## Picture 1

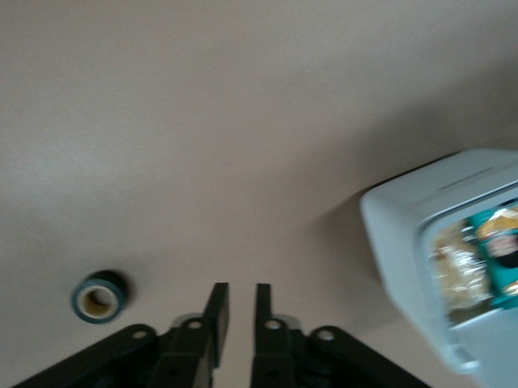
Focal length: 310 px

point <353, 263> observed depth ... 355 millimetres
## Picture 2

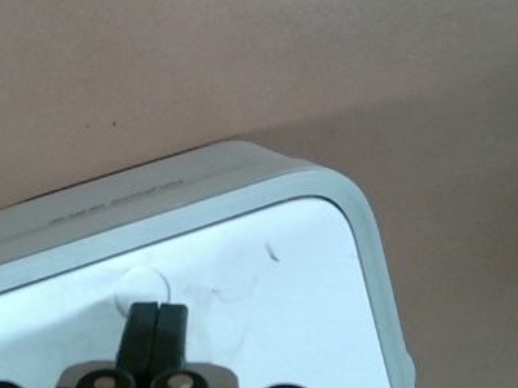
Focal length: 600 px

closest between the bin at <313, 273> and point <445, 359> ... The bin at <313, 273>
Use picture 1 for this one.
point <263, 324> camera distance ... 120 millimetres
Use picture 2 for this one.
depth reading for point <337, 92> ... 300 millimetres
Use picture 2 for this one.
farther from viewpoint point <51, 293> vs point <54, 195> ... Point <54, 195>
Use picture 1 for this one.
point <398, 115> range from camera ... 318 millimetres
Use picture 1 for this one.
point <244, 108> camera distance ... 300 millimetres
